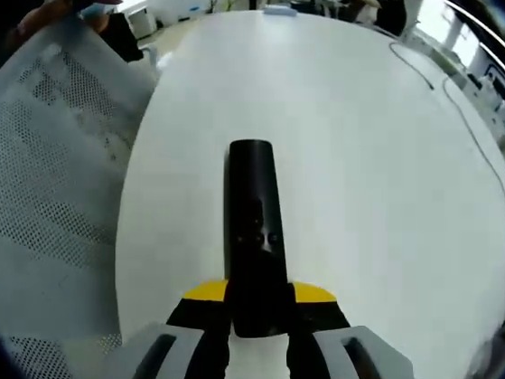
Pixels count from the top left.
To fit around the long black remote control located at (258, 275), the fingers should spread 0.035 meters.
